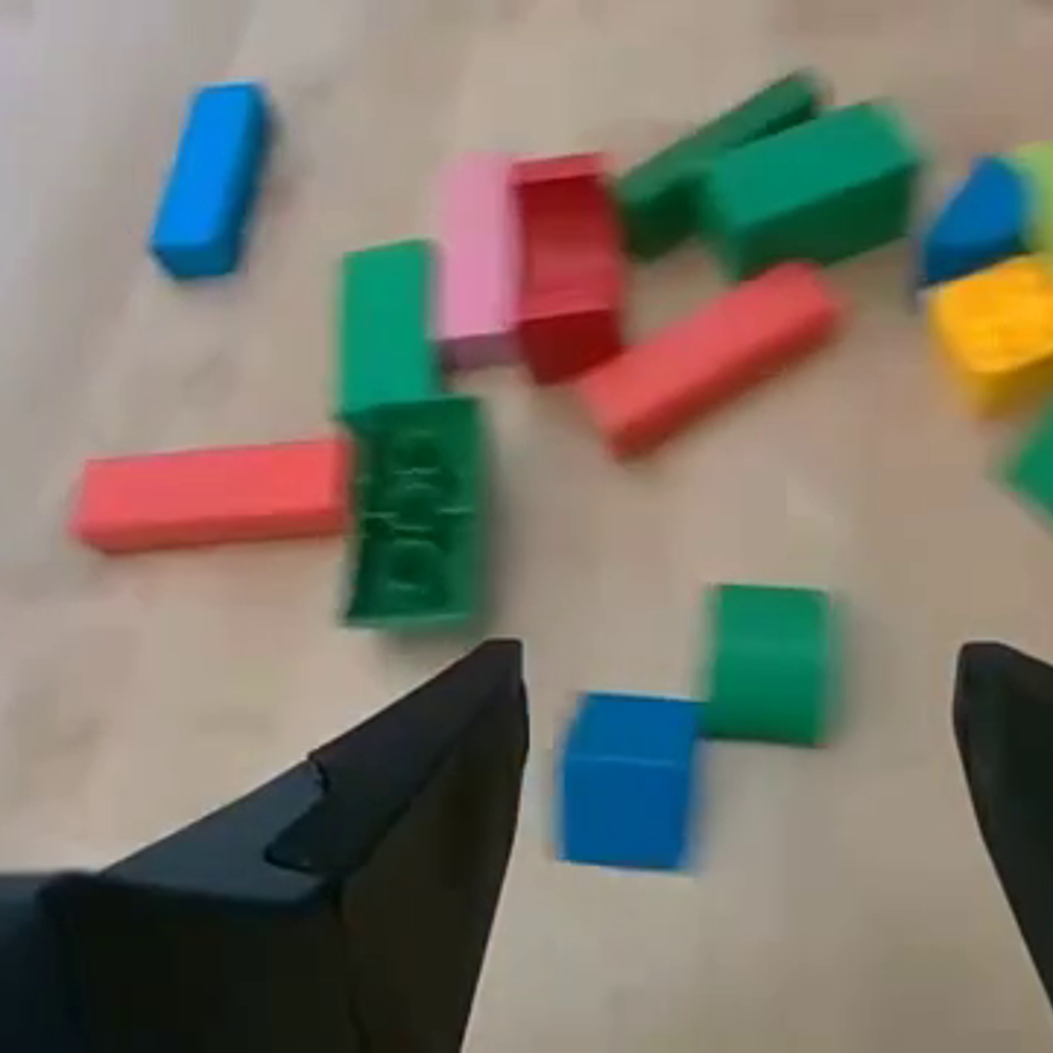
Which direction, left or right as seen in the image, should the small blue square block at column 630, row 750 be nudged to get it closer to the square yellow brick at column 1013, row 326?
Answer:
right
Printing this photo line by line beginning at the top, would the small blue square block at column 630, row 750 start printing earlier than the green block at column 805, row 200?
Answer:
no
Reading the image from its right edge, does the square yellow brick at column 1013, row 326 come later than the small blue square block at column 630, row 750?
Answer:
no
